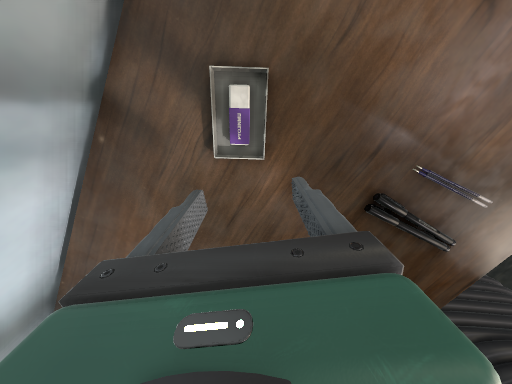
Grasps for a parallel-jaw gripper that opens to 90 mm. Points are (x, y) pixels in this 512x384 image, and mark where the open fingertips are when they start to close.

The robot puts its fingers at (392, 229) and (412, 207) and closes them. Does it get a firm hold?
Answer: Yes

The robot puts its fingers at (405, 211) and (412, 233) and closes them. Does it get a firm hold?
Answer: No

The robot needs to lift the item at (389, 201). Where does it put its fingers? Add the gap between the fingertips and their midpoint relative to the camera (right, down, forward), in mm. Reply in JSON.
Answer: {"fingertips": [[398, 236], [423, 210]], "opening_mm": 47, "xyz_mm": [221, 45, 266]}

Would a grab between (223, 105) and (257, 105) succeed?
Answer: Yes

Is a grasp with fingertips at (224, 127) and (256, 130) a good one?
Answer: Yes

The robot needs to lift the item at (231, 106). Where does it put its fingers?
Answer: [[223, 118], [258, 117]]

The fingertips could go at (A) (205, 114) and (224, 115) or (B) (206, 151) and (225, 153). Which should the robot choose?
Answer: A

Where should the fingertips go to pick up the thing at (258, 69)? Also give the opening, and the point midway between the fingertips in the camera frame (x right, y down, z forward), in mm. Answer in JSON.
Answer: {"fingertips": [[204, 115], [225, 116]], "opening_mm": 24, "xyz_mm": [-47, -87, 214]}

